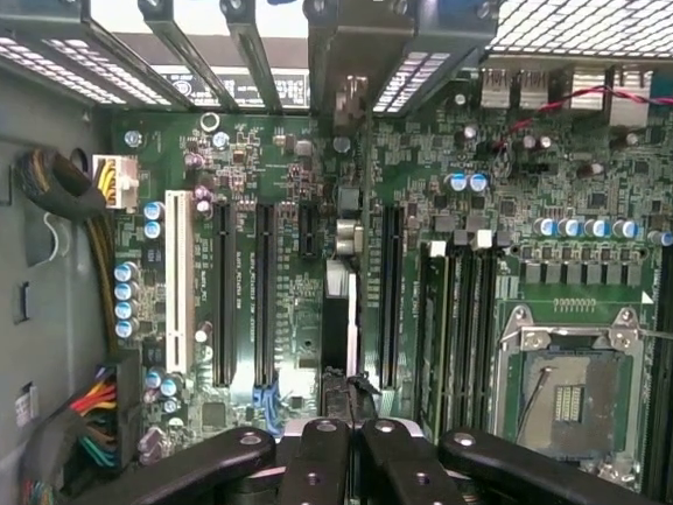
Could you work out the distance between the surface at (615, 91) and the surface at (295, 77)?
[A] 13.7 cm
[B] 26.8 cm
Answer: A
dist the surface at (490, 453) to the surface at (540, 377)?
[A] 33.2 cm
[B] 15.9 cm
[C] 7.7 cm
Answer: B
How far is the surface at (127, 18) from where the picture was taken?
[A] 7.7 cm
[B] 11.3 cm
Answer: B
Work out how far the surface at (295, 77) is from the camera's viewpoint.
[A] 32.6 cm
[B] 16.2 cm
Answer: B
